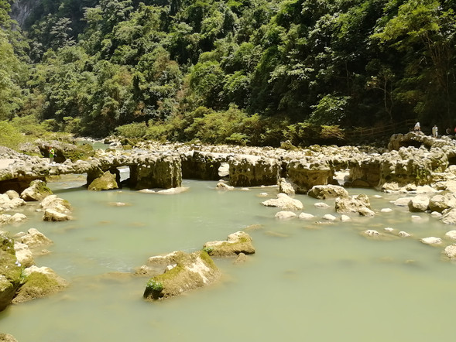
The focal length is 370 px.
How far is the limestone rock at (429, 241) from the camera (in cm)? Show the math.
Edges: (420, 240), (442, 240)
Real size ~ 38.7 cm
Size in pixels = 442 - 420 = 22 px
Distance from the camera = focal length * real size / size in pixels = 370 * 38.7 / 22 = 650.9 cm
